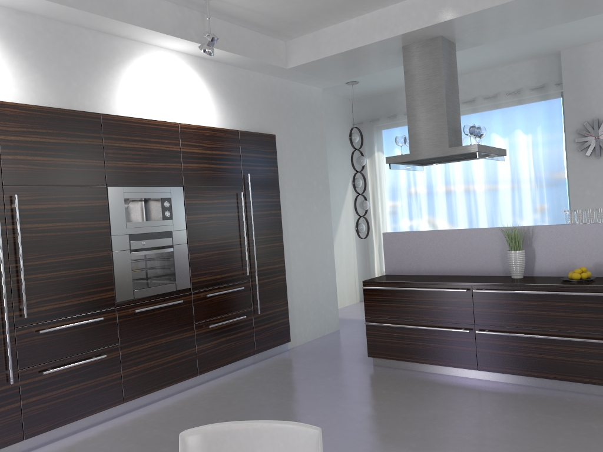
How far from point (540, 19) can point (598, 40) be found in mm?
2439

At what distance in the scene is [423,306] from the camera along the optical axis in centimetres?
480

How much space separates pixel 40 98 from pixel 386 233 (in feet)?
11.3

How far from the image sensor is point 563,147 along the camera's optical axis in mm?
7286

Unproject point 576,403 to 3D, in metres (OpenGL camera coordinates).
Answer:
(2.04, -1.32, -3.87)

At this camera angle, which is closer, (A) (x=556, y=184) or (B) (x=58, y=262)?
(B) (x=58, y=262)

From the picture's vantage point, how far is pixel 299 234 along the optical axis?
637cm

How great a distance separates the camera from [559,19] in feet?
16.0

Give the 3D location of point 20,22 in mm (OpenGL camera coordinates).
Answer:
(-2075, 1509, -3862)

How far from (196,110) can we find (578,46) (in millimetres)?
5119

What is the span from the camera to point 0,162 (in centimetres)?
366

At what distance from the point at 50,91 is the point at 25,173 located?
2.31 ft

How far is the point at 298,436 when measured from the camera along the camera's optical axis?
1.80 m

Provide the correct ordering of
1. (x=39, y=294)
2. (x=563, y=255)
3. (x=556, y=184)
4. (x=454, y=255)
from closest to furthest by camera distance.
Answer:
(x=39, y=294), (x=563, y=255), (x=454, y=255), (x=556, y=184)

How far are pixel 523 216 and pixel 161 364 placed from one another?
5463mm

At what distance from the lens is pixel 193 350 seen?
193 inches

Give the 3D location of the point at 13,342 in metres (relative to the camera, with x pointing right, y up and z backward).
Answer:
(-2.01, -0.82, -3.66)

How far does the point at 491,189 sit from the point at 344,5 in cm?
398

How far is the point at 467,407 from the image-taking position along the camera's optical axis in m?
3.95

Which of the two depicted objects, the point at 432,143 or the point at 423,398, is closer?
the point at 423,398

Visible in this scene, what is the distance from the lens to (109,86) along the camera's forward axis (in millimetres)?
4417

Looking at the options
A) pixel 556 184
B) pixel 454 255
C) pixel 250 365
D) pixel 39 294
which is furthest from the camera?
pixel 556 184

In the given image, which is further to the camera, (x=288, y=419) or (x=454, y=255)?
(x=454, y=255)
